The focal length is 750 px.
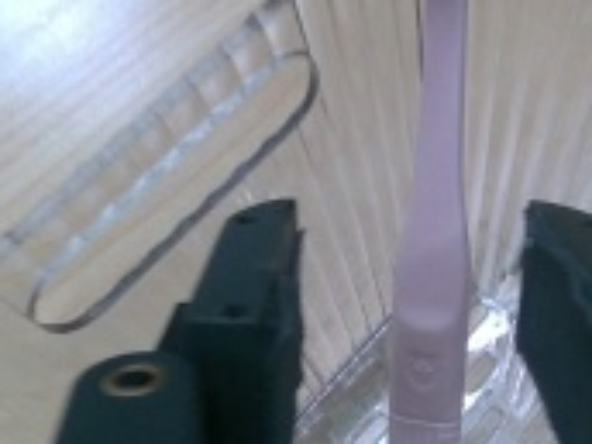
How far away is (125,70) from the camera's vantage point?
260 mm

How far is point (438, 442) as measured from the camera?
10.9cm

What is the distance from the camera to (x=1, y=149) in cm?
25.4

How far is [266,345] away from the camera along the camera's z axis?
0.079 metres

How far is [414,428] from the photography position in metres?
0.110

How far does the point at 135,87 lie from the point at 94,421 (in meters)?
0.199

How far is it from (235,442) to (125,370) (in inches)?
0.56

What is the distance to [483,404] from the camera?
0.597 feet

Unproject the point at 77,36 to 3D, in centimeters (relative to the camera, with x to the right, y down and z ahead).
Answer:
(-7.5, -6.4, 27.1)

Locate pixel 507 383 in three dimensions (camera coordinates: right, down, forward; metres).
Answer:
(0.054, 0.041, 0.183)

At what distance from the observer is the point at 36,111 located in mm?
259

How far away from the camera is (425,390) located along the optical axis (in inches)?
4.19

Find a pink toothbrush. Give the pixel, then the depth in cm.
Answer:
[428,363], 10.4 cm
